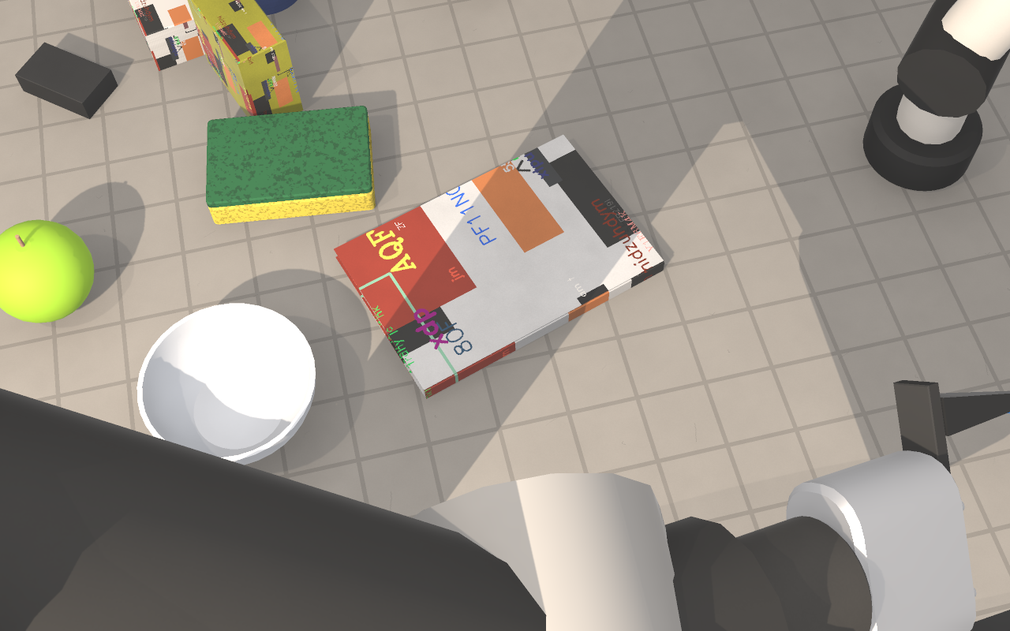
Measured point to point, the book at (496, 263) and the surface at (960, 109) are 0.301 metres apart.
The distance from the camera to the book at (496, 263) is 0.807 metres.
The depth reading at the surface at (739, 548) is 0.421 metres.
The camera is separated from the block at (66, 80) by 0.880 metres.
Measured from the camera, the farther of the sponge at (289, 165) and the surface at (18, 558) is the sponge at (289, 165).
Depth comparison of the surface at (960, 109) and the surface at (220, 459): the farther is the surface at (960, 109).
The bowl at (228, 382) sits 0.776 metres from the camera.
